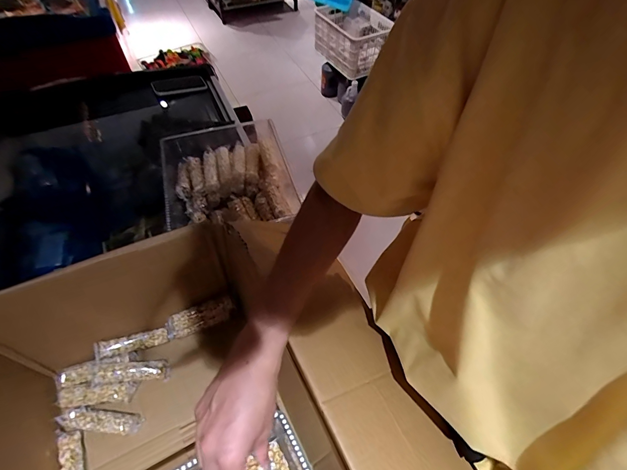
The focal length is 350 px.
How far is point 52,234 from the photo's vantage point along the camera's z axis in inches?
39.82

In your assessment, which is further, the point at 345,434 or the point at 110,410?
the point at 110,410

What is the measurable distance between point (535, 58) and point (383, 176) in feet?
0.45

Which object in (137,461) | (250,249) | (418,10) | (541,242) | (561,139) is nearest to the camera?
(561,139)

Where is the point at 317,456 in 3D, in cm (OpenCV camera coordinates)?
(0.6, 30.5, 47.6)

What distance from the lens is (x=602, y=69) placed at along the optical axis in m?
0.17

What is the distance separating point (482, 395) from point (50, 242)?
1153 mm

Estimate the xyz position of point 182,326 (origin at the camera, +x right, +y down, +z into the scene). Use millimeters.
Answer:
(-224, 156, 592)

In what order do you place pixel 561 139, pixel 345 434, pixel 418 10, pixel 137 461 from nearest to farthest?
pixel 561 139 < pixel 418 10 < pixel 345 434 < pixel 137 461

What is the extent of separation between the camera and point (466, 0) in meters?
0.22

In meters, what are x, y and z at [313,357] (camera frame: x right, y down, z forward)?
(0.000, 0.139, 0.393)

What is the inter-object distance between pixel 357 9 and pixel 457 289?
105.39 inches

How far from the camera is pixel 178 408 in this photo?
55.0cm

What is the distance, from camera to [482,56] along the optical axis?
220mm

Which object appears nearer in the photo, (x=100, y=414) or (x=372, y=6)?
(x=100, y=414)

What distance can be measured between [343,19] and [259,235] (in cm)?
252.1

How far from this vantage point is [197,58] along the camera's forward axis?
7.254 feet

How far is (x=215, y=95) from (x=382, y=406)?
1252 millimetres

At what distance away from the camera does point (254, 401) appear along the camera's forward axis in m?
0.33

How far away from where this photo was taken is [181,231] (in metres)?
0.48

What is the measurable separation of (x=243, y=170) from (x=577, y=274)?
0.65 meters

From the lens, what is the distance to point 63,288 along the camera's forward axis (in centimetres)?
46.0

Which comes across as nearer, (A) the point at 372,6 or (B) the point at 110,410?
(B) the point at 110,410
